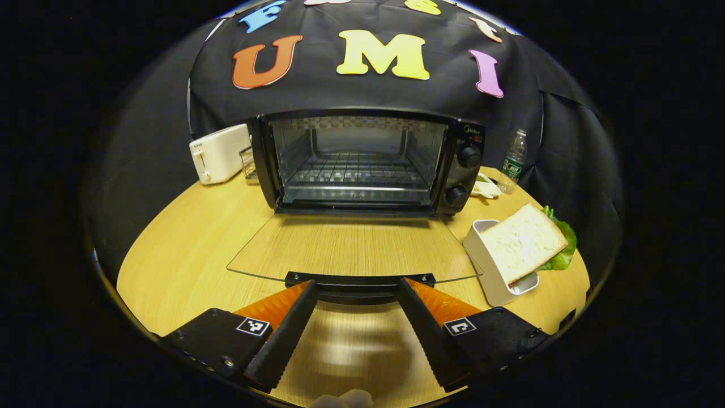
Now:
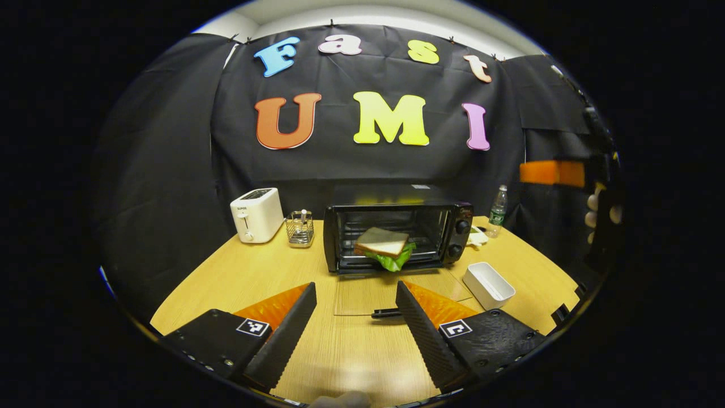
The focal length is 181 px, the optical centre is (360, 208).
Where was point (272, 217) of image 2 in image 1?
[232, 154]
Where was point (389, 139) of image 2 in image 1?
[380, 70]
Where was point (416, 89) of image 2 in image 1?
[413, 31]
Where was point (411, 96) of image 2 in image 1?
[408, 35]
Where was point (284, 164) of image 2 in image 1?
[258, 101]
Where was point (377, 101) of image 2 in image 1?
[367, 37]
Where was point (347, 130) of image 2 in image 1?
[329, 63]
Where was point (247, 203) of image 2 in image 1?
[205, 139]
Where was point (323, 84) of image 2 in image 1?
[306, 28]
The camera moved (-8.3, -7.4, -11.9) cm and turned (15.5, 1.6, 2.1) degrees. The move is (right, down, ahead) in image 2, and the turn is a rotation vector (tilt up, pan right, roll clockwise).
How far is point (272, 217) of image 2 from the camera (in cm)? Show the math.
In image 1: (232, 154)
Lens distortion: too large to triangulate
Estimated depth ≈ 53.8 cm
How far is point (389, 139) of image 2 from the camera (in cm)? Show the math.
In image 1: (380, 70)
Lens distortion: too large to triangulate
Estimated depth ≈ 68.5 cm
